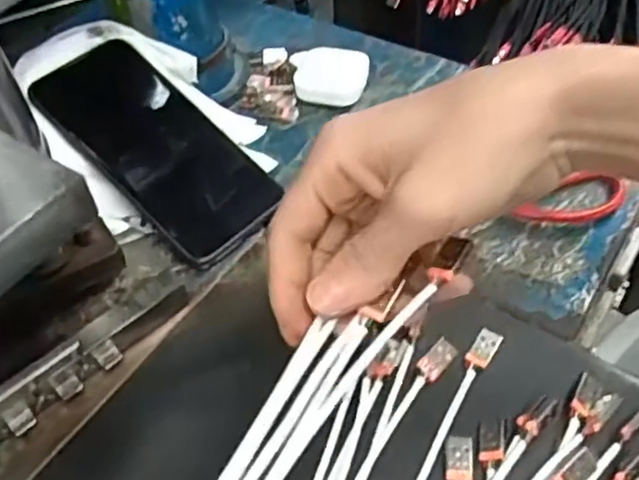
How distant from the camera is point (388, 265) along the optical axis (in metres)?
0.260

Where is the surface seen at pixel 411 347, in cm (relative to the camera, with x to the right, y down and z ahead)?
(4.7, 5.5, 34.9)

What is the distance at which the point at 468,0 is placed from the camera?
654mm

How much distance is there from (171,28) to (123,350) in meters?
0.215

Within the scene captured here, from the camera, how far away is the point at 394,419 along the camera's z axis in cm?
32.8

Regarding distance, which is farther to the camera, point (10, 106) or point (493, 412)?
point (10, 106)

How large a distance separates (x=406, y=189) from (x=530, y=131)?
4.8cm

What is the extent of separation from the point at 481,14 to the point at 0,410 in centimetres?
56.7

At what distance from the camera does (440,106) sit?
0.245 metres

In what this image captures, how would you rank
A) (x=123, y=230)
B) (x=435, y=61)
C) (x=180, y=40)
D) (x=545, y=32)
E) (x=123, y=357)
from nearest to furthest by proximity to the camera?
(x=123, y=357) < (x=123, y=230) < (x=180, y=40) < (x=435, y=61) < (x=545, y=32)

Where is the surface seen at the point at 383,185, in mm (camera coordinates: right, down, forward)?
(25, -21, 263)

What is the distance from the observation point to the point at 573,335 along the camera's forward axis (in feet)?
1.173

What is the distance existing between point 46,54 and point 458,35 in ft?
1.394

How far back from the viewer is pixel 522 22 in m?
0.653

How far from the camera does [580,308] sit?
0.366m

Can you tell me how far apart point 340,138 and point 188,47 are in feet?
0.768

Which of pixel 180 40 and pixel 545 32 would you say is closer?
pixel 180 40

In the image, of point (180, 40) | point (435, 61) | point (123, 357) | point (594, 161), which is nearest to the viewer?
point (594, 161)

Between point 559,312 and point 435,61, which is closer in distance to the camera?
point 559,312

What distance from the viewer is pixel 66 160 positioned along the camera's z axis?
0.413m

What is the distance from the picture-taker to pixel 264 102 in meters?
0.489

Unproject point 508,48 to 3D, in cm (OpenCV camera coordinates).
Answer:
(17.7, -17.9, 63.7)

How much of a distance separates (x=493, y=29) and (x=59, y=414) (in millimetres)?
544
